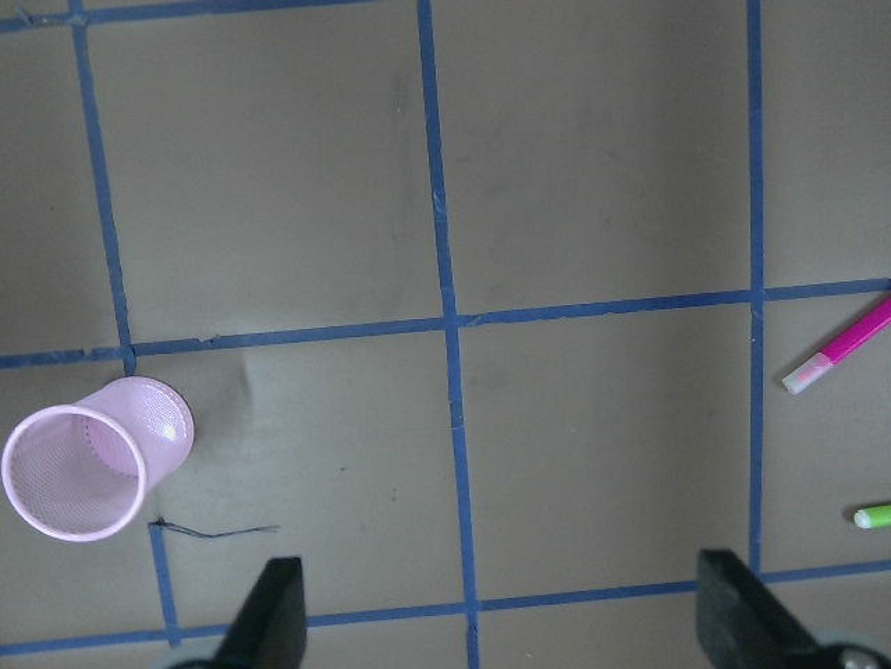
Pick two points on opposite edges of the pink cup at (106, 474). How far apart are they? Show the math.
True span ≈ 8.3 cm
Opposite edges: (78, 401), (126, 523)
Apparent span = √((126 - 78)² + (523 - 401)²) = 131 px
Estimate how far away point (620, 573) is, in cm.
53.7
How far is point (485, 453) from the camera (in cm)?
51.6
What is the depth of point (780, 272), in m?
0.499
